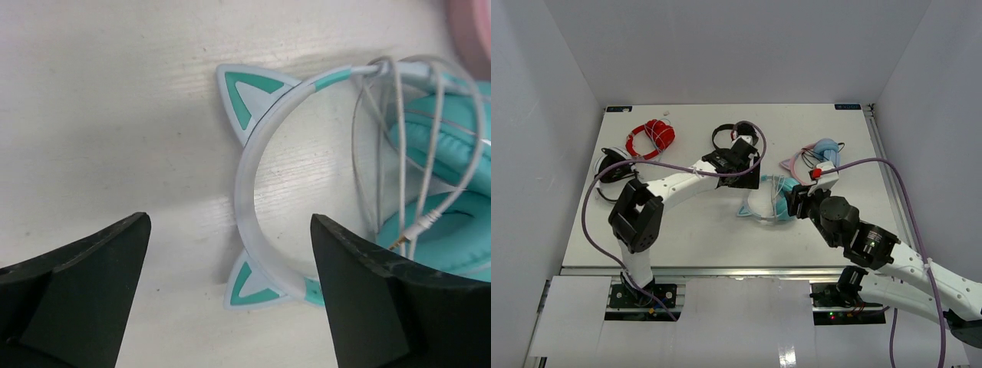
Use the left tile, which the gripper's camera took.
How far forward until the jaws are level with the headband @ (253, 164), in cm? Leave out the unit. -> 6.2
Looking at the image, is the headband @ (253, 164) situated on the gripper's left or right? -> right
